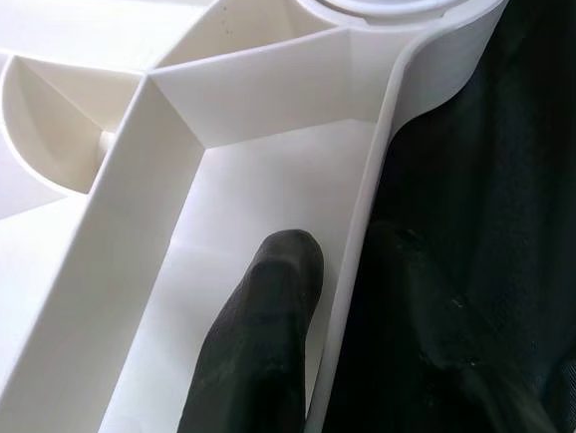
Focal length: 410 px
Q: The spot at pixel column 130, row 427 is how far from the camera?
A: 10.4 cm
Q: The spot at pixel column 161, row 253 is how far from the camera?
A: 11.9 cm
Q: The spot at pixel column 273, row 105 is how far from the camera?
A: 11.3 cm
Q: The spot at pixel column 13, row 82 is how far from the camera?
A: 12.4 cm
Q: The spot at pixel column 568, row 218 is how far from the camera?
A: 9.3 cm
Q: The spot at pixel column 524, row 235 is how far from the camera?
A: 9.4 cm
